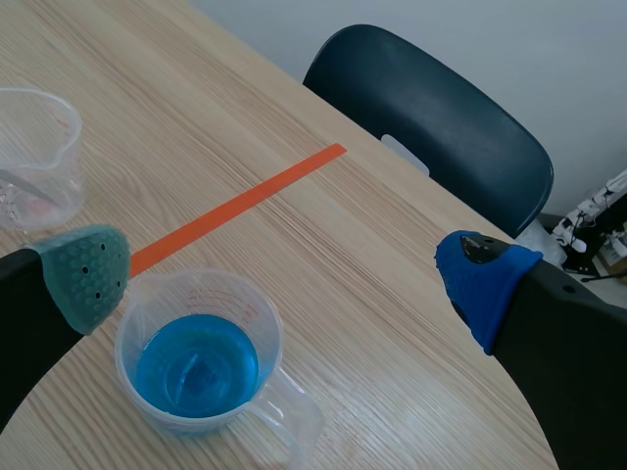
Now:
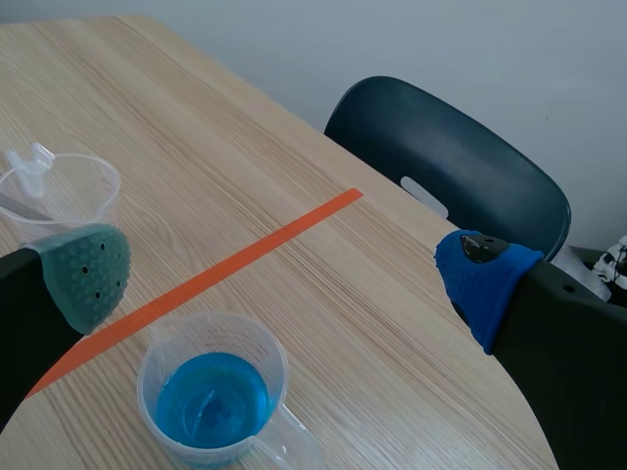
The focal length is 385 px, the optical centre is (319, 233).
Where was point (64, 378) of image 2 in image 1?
hidden
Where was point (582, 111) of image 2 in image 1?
[555, 76]
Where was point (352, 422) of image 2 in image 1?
[342, 383]
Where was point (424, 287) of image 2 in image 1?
[410, 246]
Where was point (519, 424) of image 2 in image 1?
[503, 380]
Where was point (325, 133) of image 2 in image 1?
[305, 84]
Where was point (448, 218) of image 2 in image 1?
[430, 176]
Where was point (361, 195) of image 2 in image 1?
[344, 151]
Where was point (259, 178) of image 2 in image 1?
[235, 129]
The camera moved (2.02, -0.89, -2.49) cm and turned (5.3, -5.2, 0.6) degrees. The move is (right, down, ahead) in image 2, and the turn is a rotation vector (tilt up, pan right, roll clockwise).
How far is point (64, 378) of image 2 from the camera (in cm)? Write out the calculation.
Same point in image 1: hidden, so can't triangulate
Estimated depth ≈ 30.1 cm
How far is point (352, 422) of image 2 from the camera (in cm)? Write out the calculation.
Same point in image 1: (342, 383)
Lens distortion: small
Without the rotation = (342, 383) rotated by (-5.3, 5.2, -0.6) degrees = (381, 427)
Shift in x = 381 − 352 = 29 px
Pixels from centre = 381 − 319 = 62 px
Depth = (focal length × move right − pixels from centre × move ahead) ÷ shift = (385 × 2.02 − 62 × (-2.49)) ÷ 29 = (777.7 − (-154.38)) ÷ 29 = 932.08 ÷ 29 = 32.1 cm
